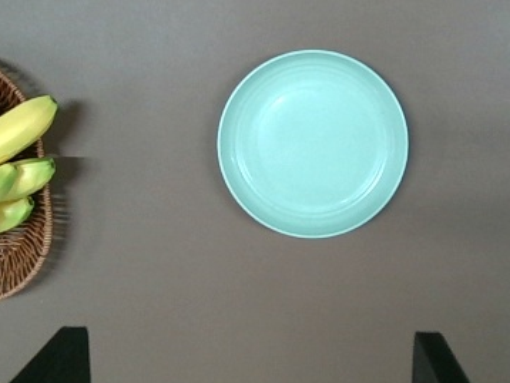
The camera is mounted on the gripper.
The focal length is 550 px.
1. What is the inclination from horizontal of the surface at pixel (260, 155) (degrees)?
9 deg
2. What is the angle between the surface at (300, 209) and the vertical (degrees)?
69 deg
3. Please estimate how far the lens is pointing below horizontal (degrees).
76 deg
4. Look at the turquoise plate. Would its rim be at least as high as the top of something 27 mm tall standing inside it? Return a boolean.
false
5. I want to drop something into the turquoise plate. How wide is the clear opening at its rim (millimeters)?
186 mm
